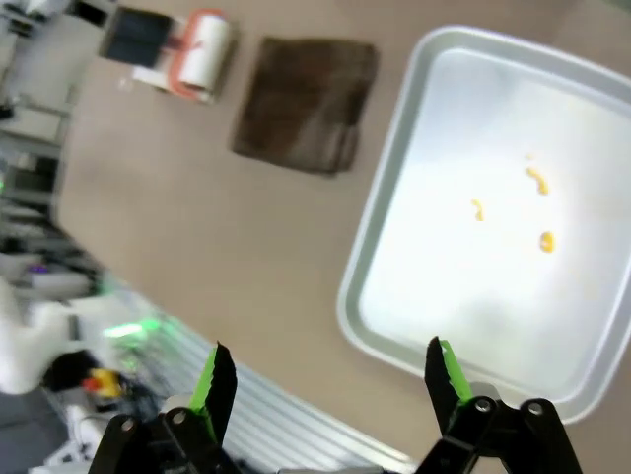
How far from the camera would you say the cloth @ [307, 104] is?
405 millimetres
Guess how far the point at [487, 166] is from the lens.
328 millimetres
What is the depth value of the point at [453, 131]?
342 millimetres
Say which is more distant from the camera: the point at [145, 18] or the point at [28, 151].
the point at [28, 151]
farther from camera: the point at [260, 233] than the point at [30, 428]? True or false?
false
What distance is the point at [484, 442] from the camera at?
81 millimetres
